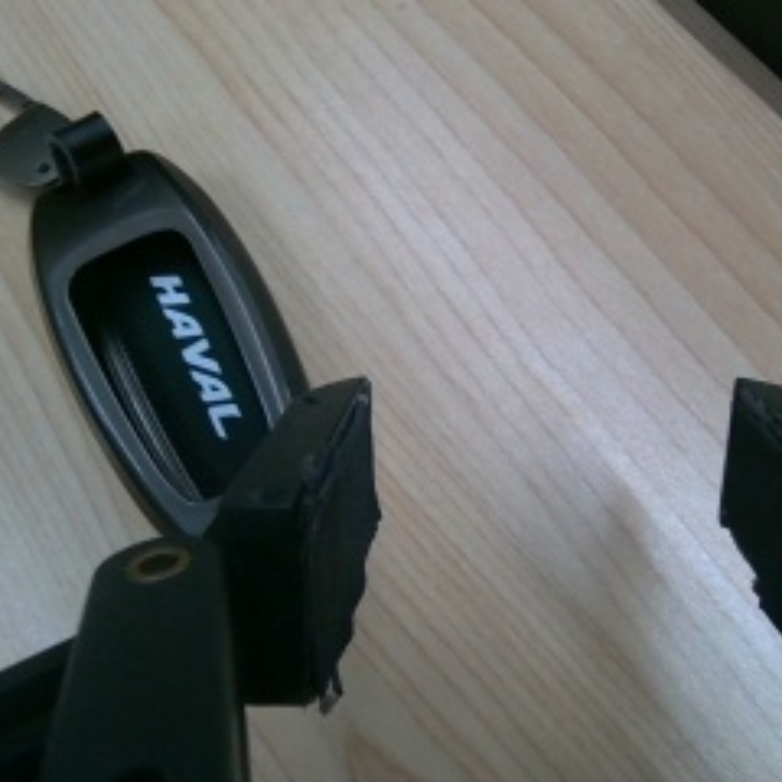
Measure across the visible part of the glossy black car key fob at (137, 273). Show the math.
Real span: about 3.8 cm
Edge pixels: (50, 324), (225, 223)
Span in pixels = sqrt((225 - 50)^2 + (324 - 223)^2) = 202 px
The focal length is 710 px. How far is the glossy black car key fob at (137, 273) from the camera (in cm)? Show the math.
Distance from the camera = focal length * real span / span in pixels = 710 * 3.8 / 202 = 13.4 cm
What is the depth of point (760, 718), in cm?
13.1
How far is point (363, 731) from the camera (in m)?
0.131
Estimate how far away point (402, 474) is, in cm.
14.5
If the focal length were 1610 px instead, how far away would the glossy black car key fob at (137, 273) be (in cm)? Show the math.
Distance from the camera = focal length * real span / span in pixels = 1610 * 3.8 / 202 = 30.3 cm
